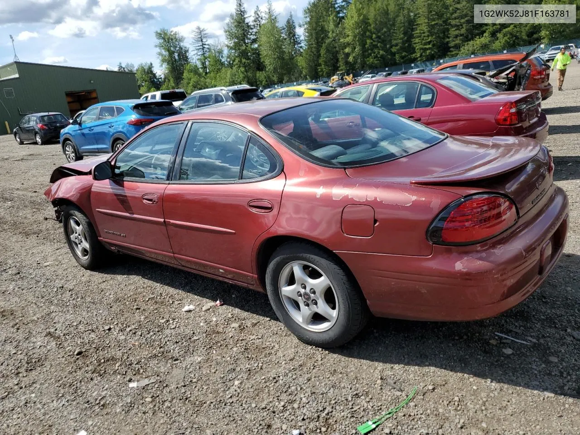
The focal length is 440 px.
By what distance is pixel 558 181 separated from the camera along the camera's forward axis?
5977mm

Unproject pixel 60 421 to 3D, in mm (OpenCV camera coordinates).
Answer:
(-1323, 1176, 2545)

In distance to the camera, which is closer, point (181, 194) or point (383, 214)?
point (383, 214)

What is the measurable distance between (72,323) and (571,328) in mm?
3691

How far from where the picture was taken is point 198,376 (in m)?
2.82

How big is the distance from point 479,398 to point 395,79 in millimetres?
5801

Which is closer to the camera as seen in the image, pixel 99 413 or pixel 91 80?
pixel 99 413

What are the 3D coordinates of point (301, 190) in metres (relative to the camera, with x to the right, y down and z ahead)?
(0.07, -0.16, 2.72)

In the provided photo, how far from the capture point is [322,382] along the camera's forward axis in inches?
103

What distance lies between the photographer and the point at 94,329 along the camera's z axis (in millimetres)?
3533

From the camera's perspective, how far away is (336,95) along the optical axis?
7543 mm

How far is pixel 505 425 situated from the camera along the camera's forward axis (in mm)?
2137

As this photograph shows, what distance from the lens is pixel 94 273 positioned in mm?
4668

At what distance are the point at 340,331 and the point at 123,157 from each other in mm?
2689

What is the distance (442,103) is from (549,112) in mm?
8636

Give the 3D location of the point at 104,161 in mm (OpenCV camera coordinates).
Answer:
(-1783, -543, 4254)

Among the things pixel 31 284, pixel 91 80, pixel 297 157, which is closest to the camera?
pixel 297 157

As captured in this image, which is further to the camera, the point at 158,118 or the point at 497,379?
the point at 158,118

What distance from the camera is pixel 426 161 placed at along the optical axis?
9.02 feet

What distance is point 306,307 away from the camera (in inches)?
114

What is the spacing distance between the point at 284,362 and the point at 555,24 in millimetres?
84216

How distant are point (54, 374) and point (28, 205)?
620 centimetres

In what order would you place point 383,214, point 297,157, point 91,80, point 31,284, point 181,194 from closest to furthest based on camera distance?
point 383,214, point 297,157, point 181,194, point 31,284, point 91,80
